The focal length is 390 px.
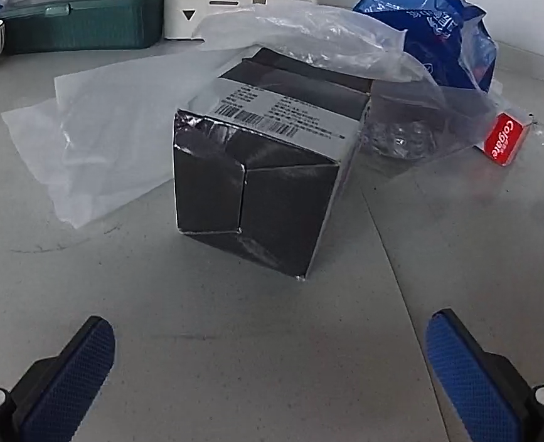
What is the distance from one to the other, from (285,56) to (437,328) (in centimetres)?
18.3

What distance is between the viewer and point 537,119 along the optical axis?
452mm

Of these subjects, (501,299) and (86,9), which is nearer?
(501,299)

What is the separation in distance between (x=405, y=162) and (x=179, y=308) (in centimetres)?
22.0

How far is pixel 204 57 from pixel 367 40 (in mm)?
91

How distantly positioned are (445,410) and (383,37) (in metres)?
0.19

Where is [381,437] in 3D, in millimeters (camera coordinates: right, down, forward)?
(47, 95, 146)

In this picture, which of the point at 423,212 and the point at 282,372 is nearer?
the point at 282,372

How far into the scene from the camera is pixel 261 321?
0.612ft

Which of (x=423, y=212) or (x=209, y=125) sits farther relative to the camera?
(x=423, y=212)

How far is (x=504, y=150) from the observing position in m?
0.32

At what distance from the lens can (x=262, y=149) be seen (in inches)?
6.46

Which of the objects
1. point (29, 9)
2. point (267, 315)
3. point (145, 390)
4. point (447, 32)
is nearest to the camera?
point (145, 390)

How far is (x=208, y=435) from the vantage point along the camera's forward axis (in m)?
0.14

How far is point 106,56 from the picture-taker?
43.6 centimetres

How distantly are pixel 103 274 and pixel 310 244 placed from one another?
0.11 metres

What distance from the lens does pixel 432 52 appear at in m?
0.27

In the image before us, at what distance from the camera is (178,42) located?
0.47 metres

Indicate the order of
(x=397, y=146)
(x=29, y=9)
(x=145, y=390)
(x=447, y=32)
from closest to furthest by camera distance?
(x=145, y=390), (x=447, y=32), (x=397, y=146), (x=29, y=9)

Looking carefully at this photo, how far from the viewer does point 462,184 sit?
29.5cm

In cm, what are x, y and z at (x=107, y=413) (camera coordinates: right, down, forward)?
(-7.0, 8.3, 14.1)

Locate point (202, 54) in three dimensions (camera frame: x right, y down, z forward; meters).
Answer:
(-0.039, -0.094, 0.203)

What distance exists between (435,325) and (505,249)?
0.18 m
